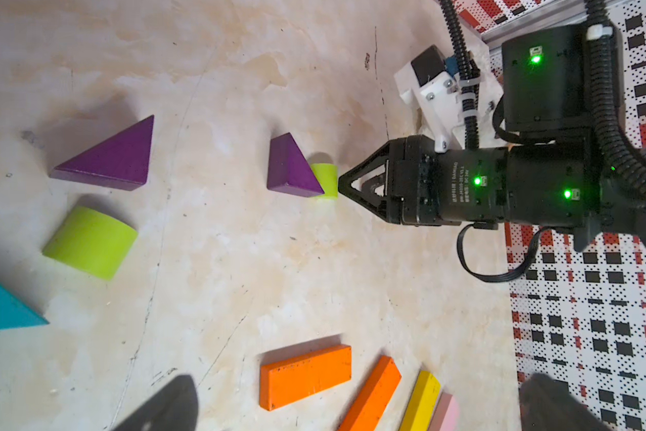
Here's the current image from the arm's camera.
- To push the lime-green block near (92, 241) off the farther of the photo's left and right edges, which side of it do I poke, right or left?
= left
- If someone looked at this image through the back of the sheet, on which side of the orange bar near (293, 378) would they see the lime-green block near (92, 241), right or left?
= right
